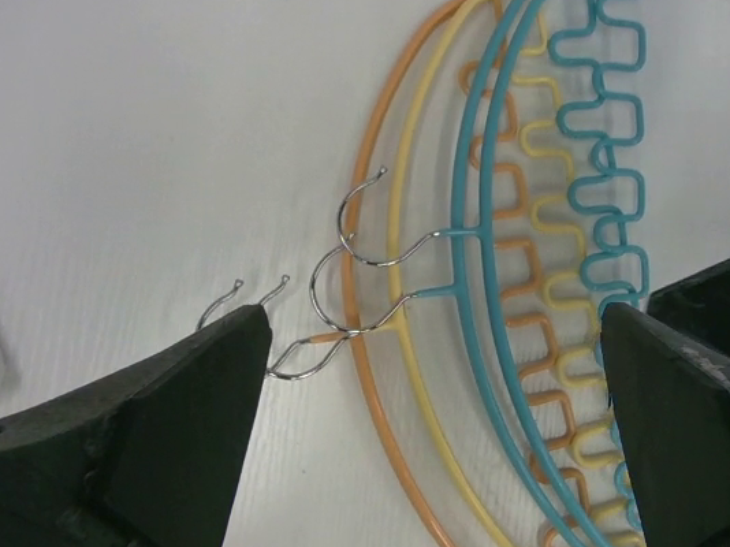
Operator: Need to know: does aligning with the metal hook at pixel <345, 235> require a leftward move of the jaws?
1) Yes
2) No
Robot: 1
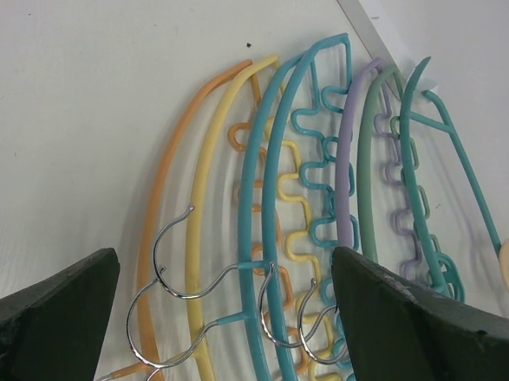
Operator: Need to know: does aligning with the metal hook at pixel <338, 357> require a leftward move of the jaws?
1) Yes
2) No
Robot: 2
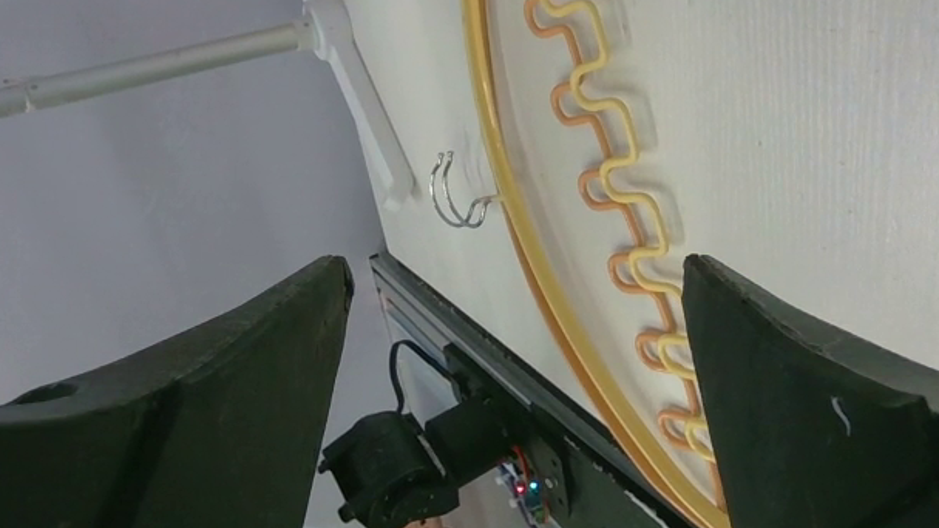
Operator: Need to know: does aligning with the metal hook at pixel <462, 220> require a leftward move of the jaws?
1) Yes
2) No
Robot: 1
